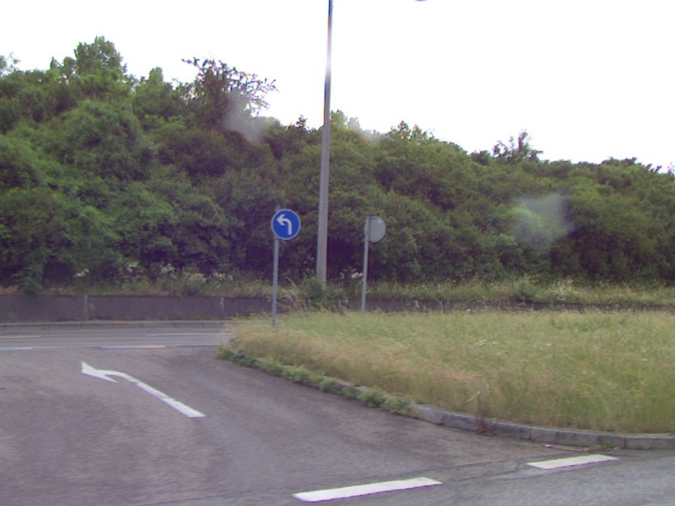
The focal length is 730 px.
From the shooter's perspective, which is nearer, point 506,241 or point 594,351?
point 594,351

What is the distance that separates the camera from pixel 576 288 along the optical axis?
35.7 m

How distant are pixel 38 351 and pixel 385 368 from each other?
6.52 meters

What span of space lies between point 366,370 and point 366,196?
20374 mm

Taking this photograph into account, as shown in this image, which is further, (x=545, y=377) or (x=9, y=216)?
(x=9, y=216)

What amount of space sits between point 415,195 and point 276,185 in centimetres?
915

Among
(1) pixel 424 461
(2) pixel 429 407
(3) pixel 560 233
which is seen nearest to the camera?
(1) pixel 424 461

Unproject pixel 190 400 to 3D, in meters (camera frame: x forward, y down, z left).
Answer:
(9.38, 1.88, 1.94)

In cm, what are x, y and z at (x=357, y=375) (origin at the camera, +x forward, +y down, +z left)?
(1151, 184, -29)

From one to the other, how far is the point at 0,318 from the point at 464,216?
21755 mm

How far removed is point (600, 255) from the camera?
134ft

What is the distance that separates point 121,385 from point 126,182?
1679 cm

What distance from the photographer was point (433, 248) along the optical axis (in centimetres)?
3341

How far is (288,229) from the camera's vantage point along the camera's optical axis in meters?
15.2

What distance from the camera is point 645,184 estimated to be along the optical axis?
45.3m

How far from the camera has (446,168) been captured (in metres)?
39.5

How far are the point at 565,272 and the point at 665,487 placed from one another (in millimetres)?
33372

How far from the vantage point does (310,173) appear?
3146cm

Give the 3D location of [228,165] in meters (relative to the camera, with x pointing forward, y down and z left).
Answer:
(31.27, -3.64, 4.72)

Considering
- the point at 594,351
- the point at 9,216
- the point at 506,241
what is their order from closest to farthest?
the point at 594,351 → the point at 9,216 → the point at 506,241

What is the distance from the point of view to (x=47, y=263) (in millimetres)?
23118

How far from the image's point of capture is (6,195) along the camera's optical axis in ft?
71.3
